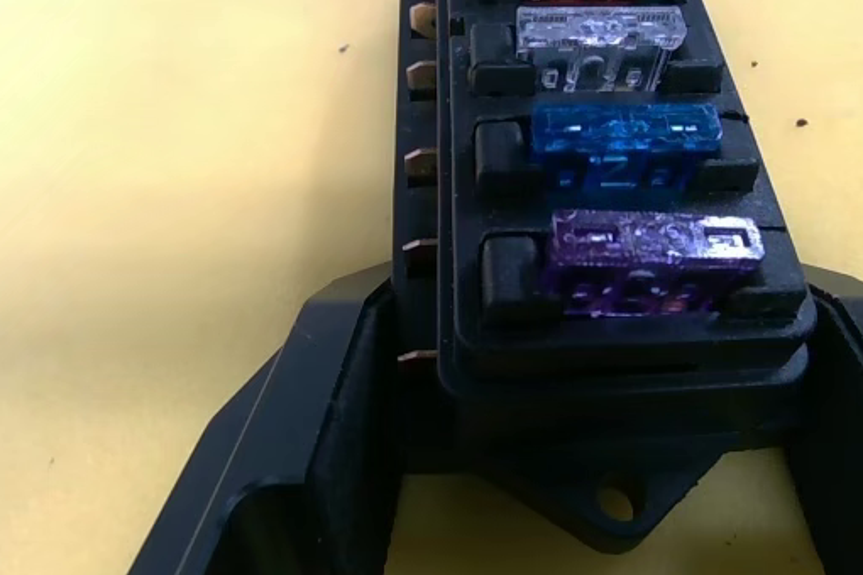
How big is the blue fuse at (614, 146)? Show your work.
Physical size ≈ 2.1 cm
Endpoints: (532, 146), (718, 146)
Size in the image = 718 - 532 = 186 px
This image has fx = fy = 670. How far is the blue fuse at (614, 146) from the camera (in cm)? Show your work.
Depth = focal length × physical size / size in the image = 670 × 2.1 / 186 = 7.6 cm
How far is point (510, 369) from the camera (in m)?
0.068
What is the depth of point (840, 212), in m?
0.114
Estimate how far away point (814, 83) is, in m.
0.132
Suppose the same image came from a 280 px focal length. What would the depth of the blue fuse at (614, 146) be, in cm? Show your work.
Depth = focal length × physical size / size in the image = 280 × 2.1 / 186 = 3.2 cm
